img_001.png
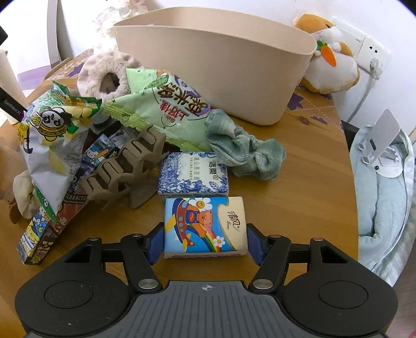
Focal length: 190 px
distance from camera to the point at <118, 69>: 18.8 cm
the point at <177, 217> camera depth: 12.9 cm
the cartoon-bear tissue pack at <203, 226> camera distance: 12.7 cm
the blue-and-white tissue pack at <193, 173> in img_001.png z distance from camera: 17.7 cm
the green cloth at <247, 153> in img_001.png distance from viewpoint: 16.4 cm
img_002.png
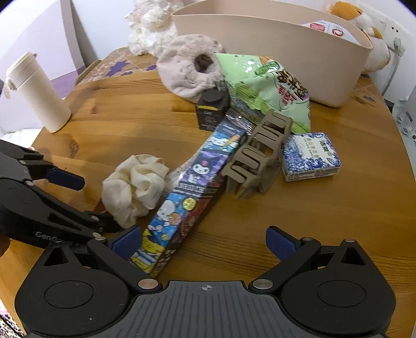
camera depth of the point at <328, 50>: 15.0 cm
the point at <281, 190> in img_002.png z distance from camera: 18.5 cm
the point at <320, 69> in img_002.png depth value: 18.1 cm
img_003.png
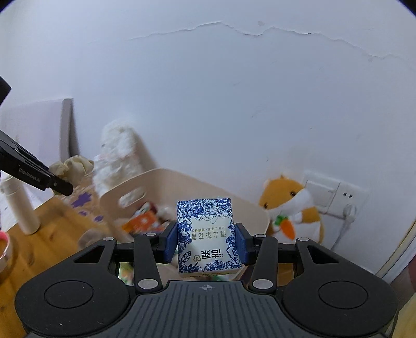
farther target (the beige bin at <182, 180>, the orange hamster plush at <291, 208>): the beige bin
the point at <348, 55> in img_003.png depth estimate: 23.1 cm
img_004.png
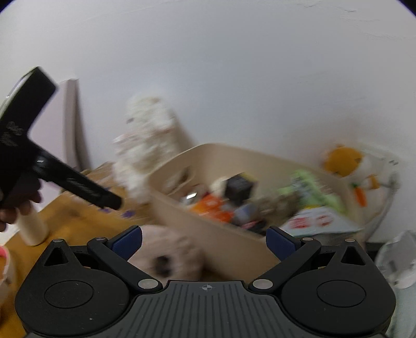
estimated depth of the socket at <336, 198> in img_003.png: 36.4 cm
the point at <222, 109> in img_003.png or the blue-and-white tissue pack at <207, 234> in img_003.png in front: the blue-and-white tissue pack at <207, 234> in img_003.png
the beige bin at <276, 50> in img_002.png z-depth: 18.8 cm
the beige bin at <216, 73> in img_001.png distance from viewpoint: 19.6 cm
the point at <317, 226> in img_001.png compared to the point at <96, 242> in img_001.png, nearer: the point at <96, 242> in img_001.png
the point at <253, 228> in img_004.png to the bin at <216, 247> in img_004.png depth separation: 4.6 cm
